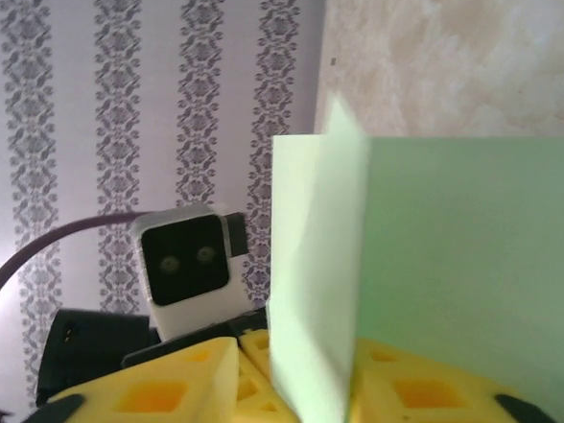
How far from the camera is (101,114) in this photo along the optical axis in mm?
568

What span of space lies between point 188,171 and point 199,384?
1.886 ft

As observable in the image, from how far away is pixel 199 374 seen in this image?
71 millimetres

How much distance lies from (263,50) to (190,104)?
0.14 metres

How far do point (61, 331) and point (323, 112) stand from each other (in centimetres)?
45.7

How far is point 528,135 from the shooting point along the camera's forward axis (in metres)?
0.21

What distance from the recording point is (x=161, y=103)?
58.1 cm

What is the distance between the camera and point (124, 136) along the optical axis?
1.913ft

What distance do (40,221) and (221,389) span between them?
63.3 cm

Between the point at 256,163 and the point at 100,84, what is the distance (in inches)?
10.31

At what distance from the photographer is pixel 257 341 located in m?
0.17

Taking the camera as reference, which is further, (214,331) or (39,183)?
(39,183)

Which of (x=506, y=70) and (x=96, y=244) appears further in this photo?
(x=96, y=244)

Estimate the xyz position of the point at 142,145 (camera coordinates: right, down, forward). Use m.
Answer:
(-0.218, -0.103, 0.592)

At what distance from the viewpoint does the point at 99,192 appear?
0.60 meters

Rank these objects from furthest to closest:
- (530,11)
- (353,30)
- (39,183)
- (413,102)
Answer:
(39,183) → (353,30) → (413,102) → (530,11)

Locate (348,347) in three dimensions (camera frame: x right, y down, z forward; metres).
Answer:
(0.014, 0.029, 0.080)

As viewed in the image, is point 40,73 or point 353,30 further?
point 40,73

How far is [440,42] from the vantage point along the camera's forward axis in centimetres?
29.2

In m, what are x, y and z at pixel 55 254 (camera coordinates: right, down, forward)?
(-0.358, 0.068, 0.597)

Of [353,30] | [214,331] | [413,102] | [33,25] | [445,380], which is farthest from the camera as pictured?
[33,25]

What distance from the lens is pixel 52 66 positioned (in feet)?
1.77

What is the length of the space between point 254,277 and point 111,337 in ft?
1.57
